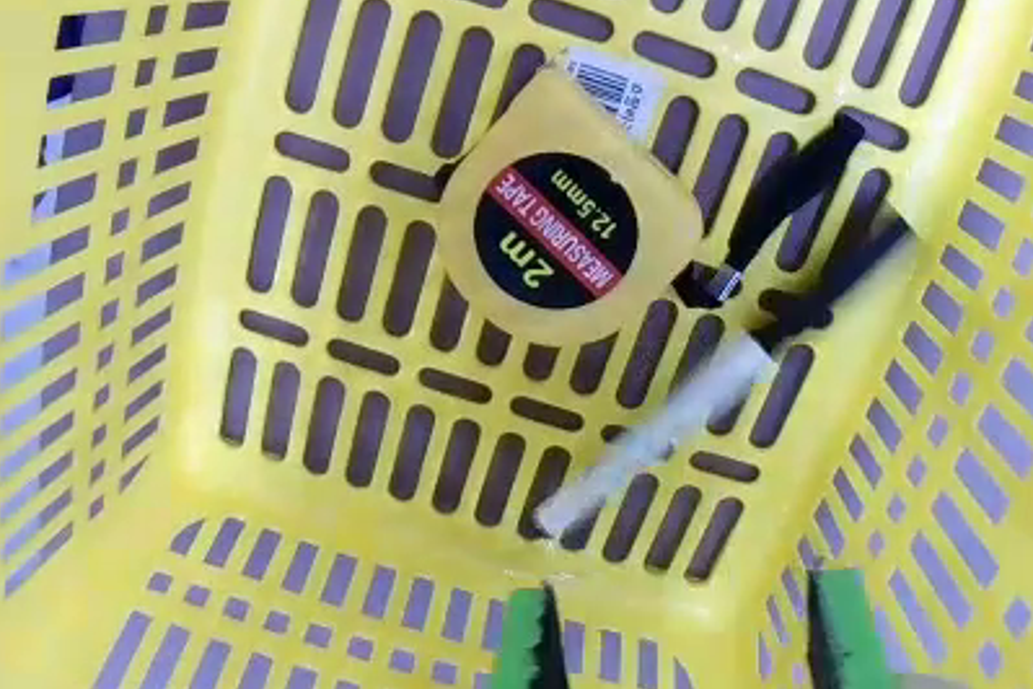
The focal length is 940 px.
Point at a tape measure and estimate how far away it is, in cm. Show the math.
Pixel: (570, 226)
Endpoints: (474, 146), (643, 307)
Span in pixels = sqrt((643 - 474)^2 + (307 - 146)^2) = 233 px
Actual span ≈ 5.7 cm
Distance = focal length * actual span / span in pixels = 940 * 5.7 / 233 = 23.0 cm
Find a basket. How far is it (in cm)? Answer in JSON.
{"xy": [174, 459], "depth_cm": 26.4}
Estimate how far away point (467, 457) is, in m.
0.275
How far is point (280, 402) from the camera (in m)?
0.268
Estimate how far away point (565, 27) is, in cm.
22.7
